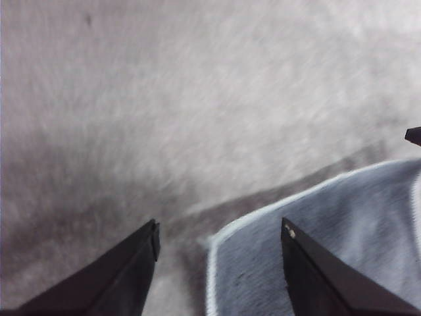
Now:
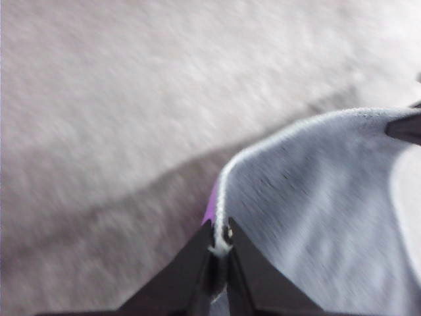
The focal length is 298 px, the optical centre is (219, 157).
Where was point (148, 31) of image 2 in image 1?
[215, 90]
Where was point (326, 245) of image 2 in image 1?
hidden
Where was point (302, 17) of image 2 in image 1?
[339, 78]
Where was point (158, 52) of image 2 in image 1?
[221, 107]
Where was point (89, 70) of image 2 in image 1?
[169, 121]
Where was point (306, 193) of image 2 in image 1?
[337, 241]
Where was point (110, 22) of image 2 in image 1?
[187, 81]
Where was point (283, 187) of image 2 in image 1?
[317, 233]
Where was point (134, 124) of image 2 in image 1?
[199, 167]
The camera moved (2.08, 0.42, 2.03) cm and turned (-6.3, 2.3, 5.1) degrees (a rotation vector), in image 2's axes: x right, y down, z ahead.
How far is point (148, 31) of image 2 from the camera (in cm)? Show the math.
Same point in image 1: (215, 90)
Lens distortion: small
Without the rotation = (215, 90) rotated by (6.3, -2.3, -5.1) degrees = (195, 56)
Disparity in x = 195 - 148 = 47 px
Pixels from centre = 195 - 219 = -24 px
Depth = (focal length * move right - pixels from centre * move ahead) / disparity = (298 * 2.08 - (-24) * 2.03) / 47 = (619.84 - (-48.72)) / 47 = 668.56 / 47 = 14.2 cm
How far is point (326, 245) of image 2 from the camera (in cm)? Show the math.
Same point in image 1: hidden, so can't triangulate
Estimated depth ~ 21.0 cm
